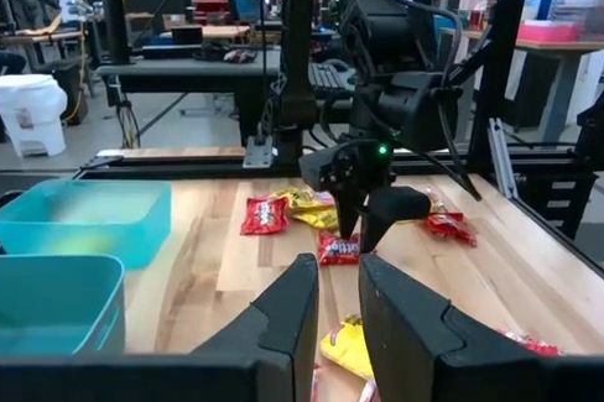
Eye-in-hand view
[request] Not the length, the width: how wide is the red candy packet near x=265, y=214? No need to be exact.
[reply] Probably around 6 cm.
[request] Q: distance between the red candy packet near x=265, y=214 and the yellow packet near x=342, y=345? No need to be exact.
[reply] I'd say 26 cm.
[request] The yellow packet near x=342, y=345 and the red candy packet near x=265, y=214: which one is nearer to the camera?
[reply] The closer one is the yellow packet.
